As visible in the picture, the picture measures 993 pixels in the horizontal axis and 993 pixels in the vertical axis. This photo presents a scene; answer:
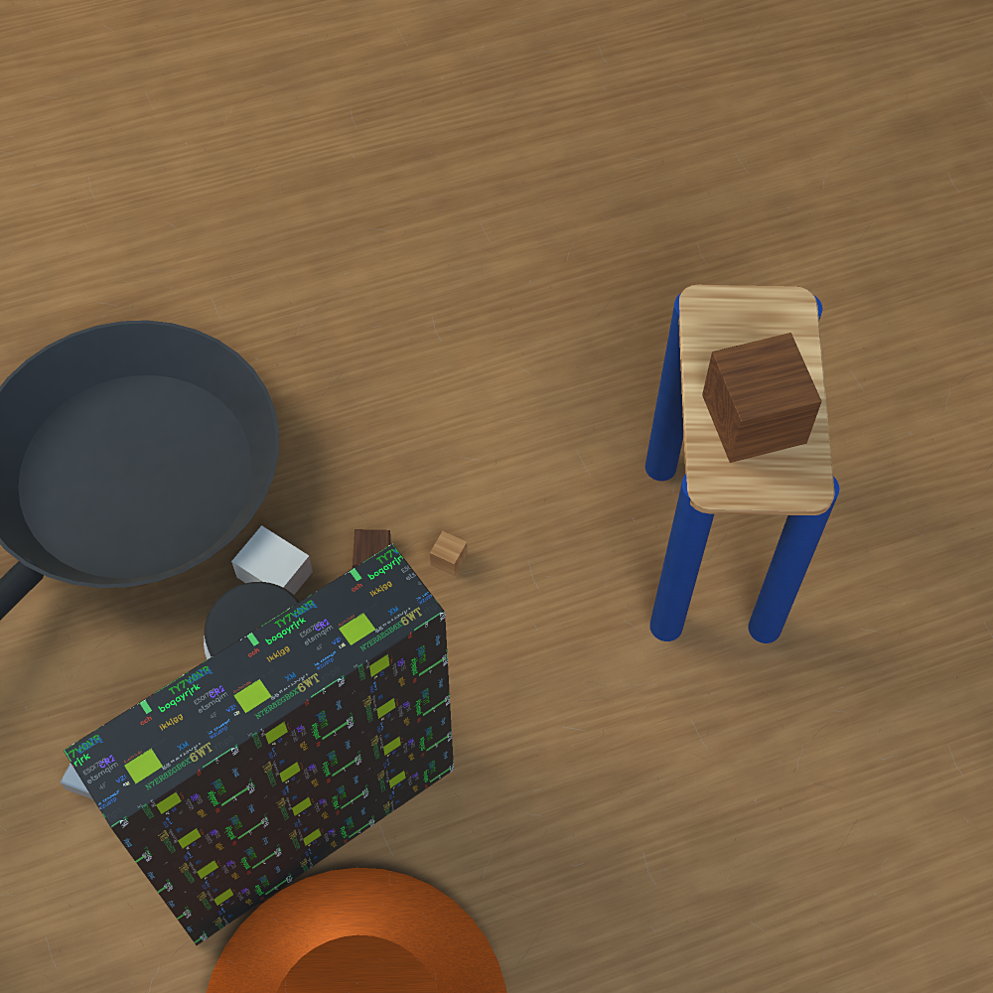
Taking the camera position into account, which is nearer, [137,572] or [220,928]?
[220,928]

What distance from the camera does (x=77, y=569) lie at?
1.245 meters

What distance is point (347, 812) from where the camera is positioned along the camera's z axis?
3.591 ft

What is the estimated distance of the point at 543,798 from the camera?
3.823 ft

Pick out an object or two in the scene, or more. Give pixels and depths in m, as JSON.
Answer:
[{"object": "pan", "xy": [129, 456], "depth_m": 1.292}, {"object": "cube", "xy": [448, 553], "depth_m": 1.234}]

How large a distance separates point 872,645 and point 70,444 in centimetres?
65.6

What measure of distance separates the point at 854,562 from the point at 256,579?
465 mm

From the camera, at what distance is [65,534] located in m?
1.259

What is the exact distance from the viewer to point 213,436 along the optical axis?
51.23 inches

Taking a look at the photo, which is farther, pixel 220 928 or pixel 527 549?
pixel 527 549

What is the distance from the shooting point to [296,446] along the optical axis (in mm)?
1302

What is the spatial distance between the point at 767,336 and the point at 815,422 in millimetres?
73

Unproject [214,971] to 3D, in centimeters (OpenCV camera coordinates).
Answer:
(-19.2, 32.4, 109.2)

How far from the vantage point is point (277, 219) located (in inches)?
55.48

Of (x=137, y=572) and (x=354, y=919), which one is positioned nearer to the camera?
(x=354, y=919)

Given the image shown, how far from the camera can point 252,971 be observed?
1.096 metres

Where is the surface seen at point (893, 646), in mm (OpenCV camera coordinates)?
(303, 115, 1223)

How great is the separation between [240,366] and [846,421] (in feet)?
1.628
